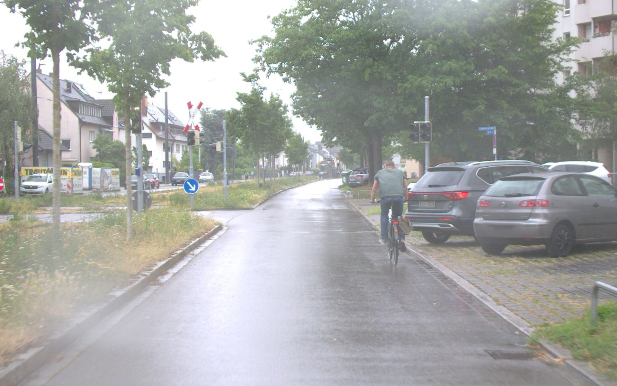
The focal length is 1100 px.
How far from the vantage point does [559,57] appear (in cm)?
6545

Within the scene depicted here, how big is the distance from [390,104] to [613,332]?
1899 inches

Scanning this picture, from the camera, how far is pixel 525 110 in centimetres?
5708

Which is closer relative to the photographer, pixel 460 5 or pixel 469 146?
pixel 460 5

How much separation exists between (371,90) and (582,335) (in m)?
51.6

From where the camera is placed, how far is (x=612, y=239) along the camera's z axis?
19.1 meters

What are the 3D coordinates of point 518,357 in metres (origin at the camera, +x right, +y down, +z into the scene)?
(1.83, 1.44, 9.49)

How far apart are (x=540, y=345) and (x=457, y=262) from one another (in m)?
7.94

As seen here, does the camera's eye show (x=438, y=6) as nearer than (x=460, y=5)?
No

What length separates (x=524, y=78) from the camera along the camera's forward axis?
5737 centimetres

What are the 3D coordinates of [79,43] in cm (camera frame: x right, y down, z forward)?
(-292, -186, 1417)

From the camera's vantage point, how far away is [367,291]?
1411cm

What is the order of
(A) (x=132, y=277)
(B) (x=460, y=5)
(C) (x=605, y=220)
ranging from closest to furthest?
1. (A) (x=132, y=277)
2. (C) (x=605, y=220)
3. (B) (x=460, y=5)

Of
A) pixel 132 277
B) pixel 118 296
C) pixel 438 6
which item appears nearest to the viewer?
pixel 118 296

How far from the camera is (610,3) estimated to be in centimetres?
7188

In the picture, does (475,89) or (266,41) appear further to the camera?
(266,41)

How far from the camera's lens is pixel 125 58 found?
19.0 m

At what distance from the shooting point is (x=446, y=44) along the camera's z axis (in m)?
55.8

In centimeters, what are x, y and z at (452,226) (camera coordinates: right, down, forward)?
(284, 72, 2132)

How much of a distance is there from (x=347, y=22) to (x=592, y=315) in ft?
187

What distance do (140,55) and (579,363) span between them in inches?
478

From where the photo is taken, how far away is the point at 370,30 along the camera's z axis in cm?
5784

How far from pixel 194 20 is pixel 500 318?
10315mm
